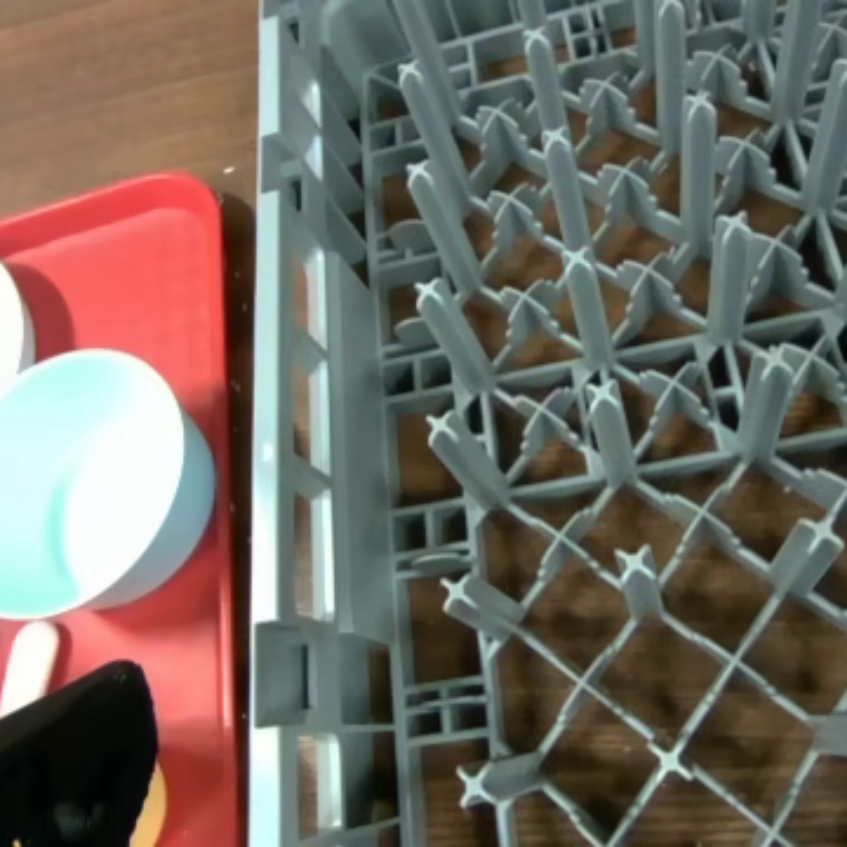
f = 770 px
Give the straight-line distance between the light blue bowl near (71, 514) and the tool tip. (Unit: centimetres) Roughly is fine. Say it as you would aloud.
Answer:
Thirty-four centimetres
